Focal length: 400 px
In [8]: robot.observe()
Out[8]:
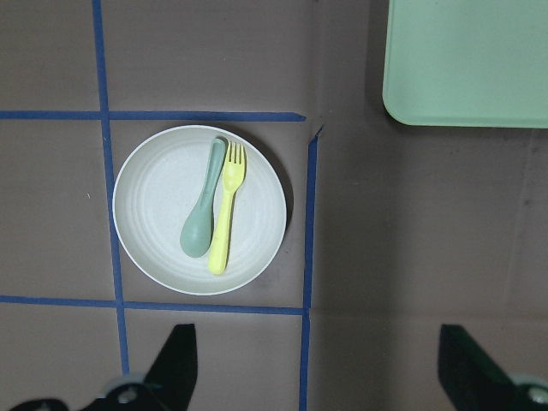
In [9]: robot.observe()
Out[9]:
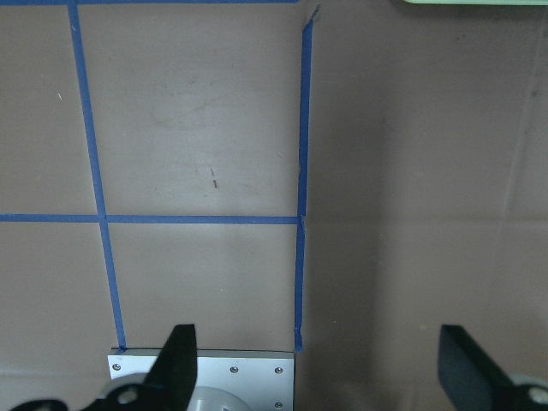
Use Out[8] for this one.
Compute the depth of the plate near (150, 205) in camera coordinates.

roughly 49 centimetres

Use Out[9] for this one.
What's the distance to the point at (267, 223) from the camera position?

roughly 49 centimetres

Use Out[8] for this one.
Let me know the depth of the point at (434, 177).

roughly 46 centimetres

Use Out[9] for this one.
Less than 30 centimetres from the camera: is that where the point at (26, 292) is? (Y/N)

N

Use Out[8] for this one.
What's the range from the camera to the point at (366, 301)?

roughly 50 centimetres

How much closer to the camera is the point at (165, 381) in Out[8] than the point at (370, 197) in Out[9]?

37 centimetres

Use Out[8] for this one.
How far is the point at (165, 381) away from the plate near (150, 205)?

roughly 41 centimetres

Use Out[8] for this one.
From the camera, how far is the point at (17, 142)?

roughly 48 centimetres

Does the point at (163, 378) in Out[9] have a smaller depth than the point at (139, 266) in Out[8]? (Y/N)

Y

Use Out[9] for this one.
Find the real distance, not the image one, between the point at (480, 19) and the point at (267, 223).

roughly 32 centimetres

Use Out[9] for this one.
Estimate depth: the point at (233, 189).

roughly 48 centimetres

